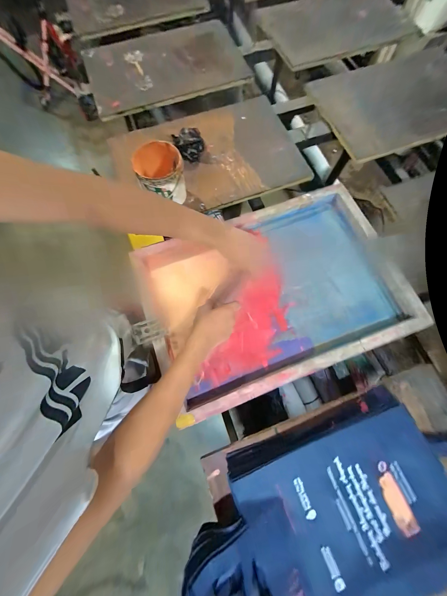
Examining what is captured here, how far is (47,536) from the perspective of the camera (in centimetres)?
18.3

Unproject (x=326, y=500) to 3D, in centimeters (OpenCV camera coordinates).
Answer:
(22.0, 43.3, 43.6)

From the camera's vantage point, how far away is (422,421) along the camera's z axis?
485 millimetres

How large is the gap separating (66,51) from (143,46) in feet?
4.97

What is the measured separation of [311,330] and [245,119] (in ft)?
2.58

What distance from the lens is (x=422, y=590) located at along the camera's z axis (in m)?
0.37

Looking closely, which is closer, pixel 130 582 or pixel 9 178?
pixel 9 178

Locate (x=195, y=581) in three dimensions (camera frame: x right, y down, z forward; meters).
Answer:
(-0.046, 0.472, 0.340)

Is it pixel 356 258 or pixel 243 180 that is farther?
pixel 243 180

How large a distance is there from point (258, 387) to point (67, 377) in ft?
1.17

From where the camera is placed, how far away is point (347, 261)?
578mm

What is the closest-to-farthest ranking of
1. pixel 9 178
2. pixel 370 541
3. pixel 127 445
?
pixel 9 178
pixel 127 445
pixel 370 541

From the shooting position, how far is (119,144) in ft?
2.44

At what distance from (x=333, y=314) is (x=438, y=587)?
20.42 inches

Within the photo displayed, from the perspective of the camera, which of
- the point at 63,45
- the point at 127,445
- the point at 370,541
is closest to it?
the point at 127,445

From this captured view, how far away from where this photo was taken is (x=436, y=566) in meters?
0.38

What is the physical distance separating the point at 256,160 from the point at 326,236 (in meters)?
0.36

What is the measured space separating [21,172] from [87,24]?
1361mm

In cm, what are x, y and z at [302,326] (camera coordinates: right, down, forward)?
(20.7, 7.4, 53.3)

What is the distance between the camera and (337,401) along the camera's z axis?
0.49 metres

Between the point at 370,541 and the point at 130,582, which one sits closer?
the point at 370,541

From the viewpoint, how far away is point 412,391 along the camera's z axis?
519mm

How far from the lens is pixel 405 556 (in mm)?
389
